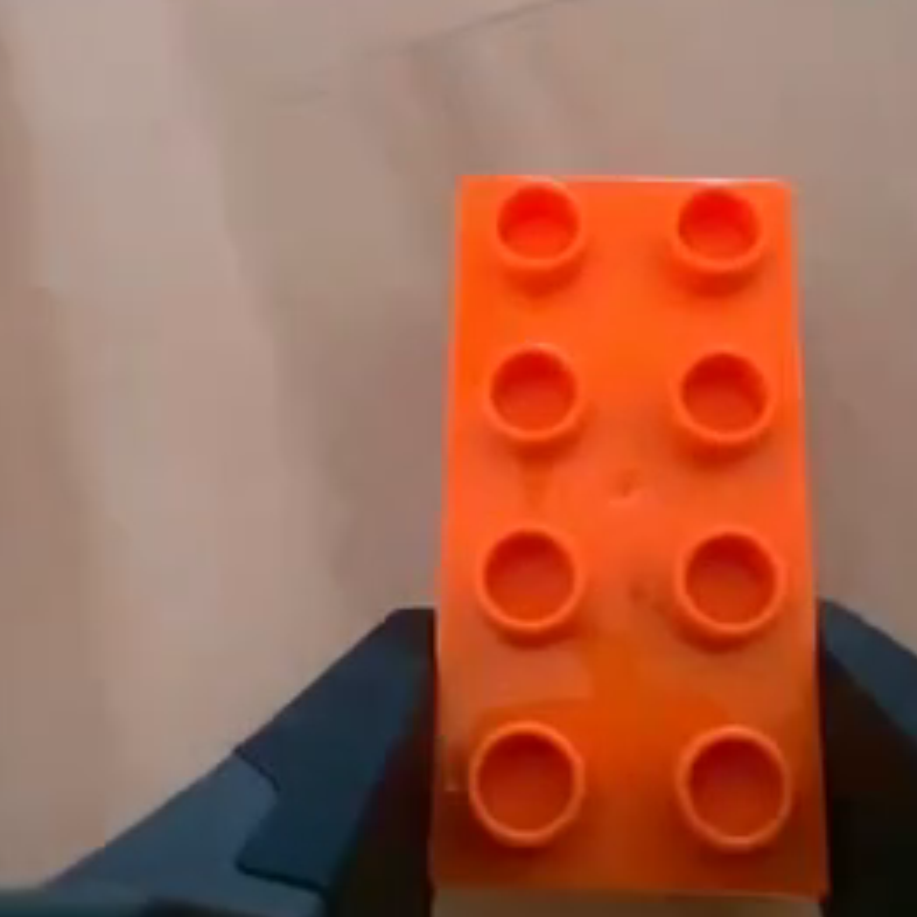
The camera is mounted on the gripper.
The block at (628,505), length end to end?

approx. 6.3 centimeters

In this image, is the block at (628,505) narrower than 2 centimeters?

nope

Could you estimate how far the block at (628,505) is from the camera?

approx. 9.8 centimeters

